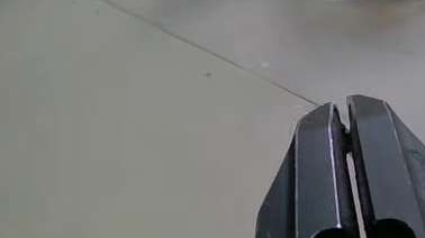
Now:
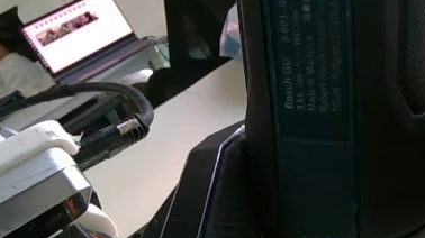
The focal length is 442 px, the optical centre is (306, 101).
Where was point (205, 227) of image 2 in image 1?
on the gripper
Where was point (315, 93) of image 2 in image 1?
moved
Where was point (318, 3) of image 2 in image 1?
moved
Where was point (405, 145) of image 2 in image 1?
moved
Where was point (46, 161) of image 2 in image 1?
out of view
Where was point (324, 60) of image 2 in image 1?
moved
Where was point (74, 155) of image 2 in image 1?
out of view
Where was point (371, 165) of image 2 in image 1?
moved
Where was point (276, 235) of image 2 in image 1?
moved
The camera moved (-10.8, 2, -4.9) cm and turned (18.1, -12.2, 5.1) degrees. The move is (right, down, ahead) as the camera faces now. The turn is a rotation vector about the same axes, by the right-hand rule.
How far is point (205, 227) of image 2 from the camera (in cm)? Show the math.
In image 1: it moves with the camera, so can't triangulate
Depth by eye: about 6.4 cm
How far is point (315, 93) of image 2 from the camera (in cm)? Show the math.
In image 1: it moved, so can't triangulate
Depth by eye: about 6.9 cm
